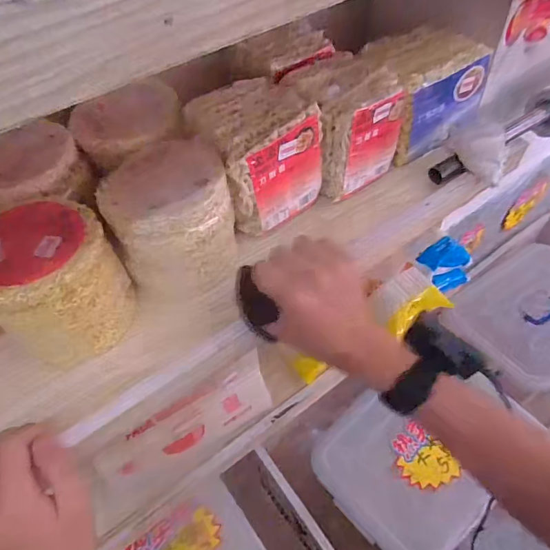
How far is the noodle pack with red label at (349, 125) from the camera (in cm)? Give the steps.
Endpoints: (331, 56), (376, 179)
Actual size ~ 15.4 cm
Size in pixels = sqrt((376 - 331)**2 + (179 - 56)**2) = 131 px
Focal length ~ 420 px
Distance = focal length * actual size / size in pixels = 420 * 15.4 / 131 = 49.4 cm
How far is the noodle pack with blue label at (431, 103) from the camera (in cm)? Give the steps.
Endpoints: (490, 48), (394, 164)
Actual size ~ 18.9 cm
Size in pixels = sqrt((490 - 394)**2 + (164 - 48)**2) = 151 px
Distance = focal length * actual size / size in pixels = 420 * 18.9 / 151 = 52.6 cm
